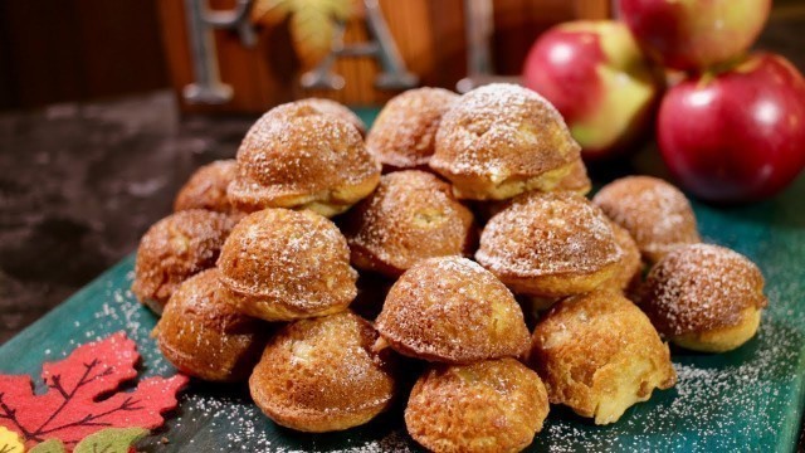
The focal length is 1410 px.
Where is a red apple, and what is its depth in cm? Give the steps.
Pixel: (594, 83)
Edges: (552, 28), (635, 136)
Size in pixels = √((635 − 552)² + (136 − 28)²) = 136 px
True size ≈ 7.0 cm
Distance = focal length × true size ÷ size in pixels = 1410 × 7.0 ÷ 136 = 72.6 cm
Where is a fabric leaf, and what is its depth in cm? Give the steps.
Pixel: (311, 35)
Edges: (311, 8), (312, 66)
Size in pixels = √((312 − 311)² + (66 − 8)²) = 58 px
True size ≈ 3.6 cm
Distance = focal length × true size ÷ size in pixels = 1410 × 3.6 ÷ 58 = 87.5 cm
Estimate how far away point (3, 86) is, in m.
1.160
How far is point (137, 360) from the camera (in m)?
0.576
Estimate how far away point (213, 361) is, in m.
0.548
